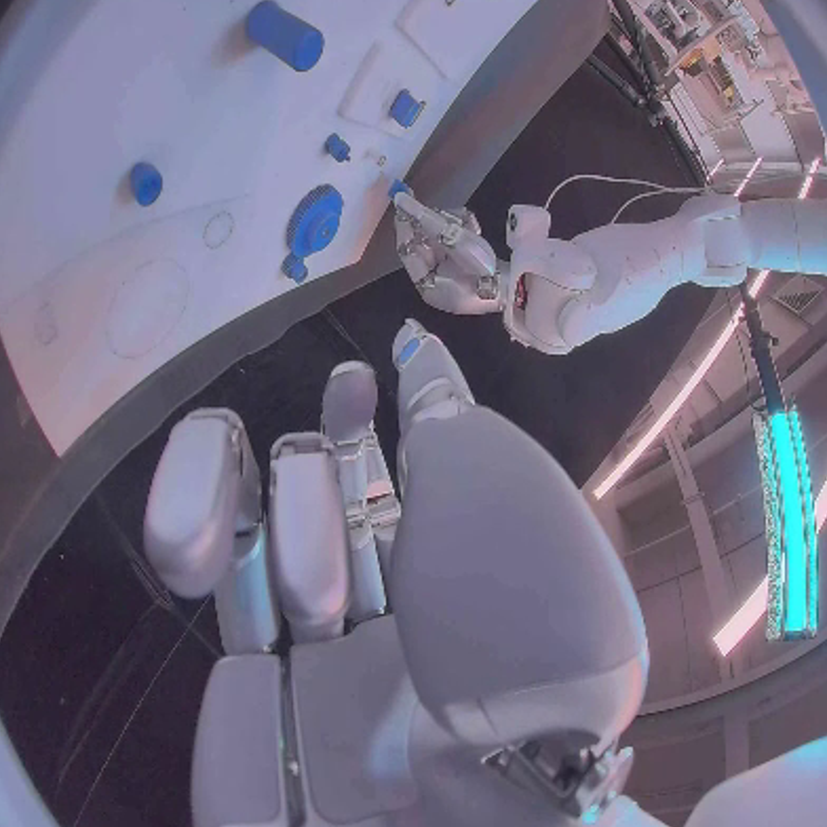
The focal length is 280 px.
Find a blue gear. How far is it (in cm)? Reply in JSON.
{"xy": [315, 220], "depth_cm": 20.3}
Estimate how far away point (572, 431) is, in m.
1.173
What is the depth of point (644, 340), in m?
1.040
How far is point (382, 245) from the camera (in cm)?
42.1
